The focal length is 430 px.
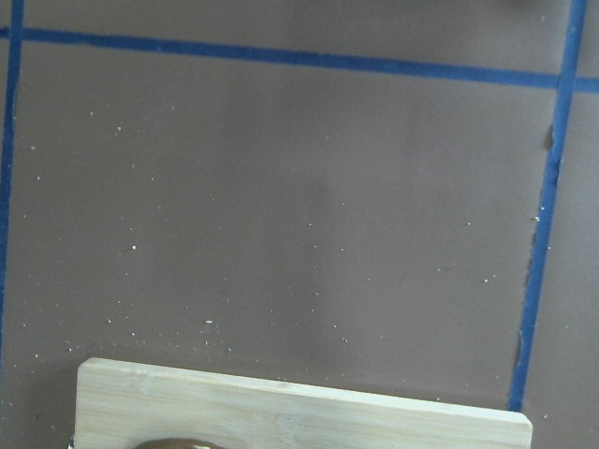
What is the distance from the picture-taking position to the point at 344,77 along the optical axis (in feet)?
1.01

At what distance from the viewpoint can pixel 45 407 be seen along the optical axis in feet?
1.14

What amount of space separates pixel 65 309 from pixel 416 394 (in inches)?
10.99

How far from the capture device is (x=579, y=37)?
0.29 metres

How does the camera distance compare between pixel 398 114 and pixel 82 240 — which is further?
pixel 82 240

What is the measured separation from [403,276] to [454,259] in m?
0.04

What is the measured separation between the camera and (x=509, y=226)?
12.05 inches

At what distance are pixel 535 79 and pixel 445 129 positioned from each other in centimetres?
6.8

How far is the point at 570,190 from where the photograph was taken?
0.30 metres

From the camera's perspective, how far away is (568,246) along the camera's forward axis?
304 millimetres

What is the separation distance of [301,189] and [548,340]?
0.683 ft

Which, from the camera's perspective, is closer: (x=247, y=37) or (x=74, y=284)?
(x=247, y=37)

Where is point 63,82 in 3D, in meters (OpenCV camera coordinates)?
(-0.179, -0.106, 0.326)

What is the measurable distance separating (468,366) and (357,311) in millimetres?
89

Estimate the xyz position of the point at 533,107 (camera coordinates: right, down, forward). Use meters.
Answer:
(0.161, -0.080, 0.298)

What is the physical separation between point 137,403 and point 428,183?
26.9 cm

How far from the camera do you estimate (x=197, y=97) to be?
0.32 m

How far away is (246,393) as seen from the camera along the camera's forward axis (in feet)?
1.04

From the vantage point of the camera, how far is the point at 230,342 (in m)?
0.33

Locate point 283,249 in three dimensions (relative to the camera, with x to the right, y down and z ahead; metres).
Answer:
(-0.013, 0.019, 0.322)
